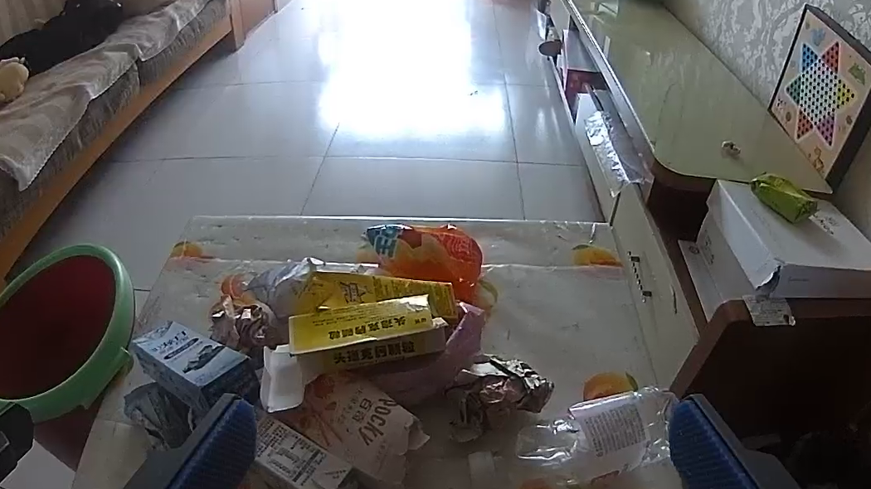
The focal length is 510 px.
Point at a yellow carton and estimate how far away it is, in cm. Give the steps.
Location: (381, 321)
Edges: (288, 335), (430, 312)
Span in the image = √((430 − 288)² + (335 − 312)²) = 144 px
Physical span ≈ 10.8 cm
Distance = focal length × physical span / span in the image = 510 × 10.8 / 144 = 38.2 cm
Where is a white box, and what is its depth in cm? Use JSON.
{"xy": [819, 257], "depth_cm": 64.2}
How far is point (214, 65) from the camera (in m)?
2.118
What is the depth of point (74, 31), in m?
1.291
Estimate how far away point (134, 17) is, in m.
1.611
